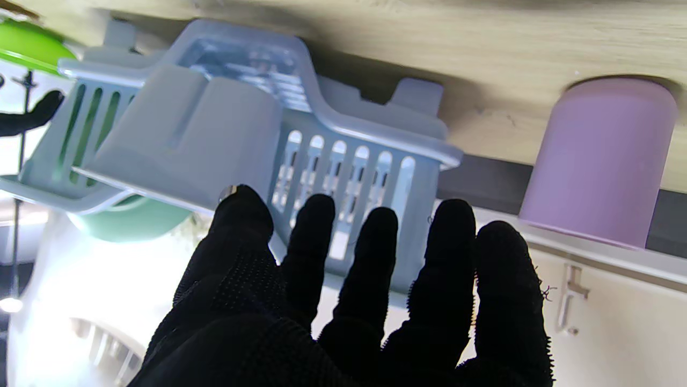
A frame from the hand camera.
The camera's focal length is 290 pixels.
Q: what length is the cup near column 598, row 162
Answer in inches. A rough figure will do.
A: Probably 4 inches.
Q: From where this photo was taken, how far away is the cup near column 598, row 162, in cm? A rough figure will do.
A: Somewhere near 18 centimeters.
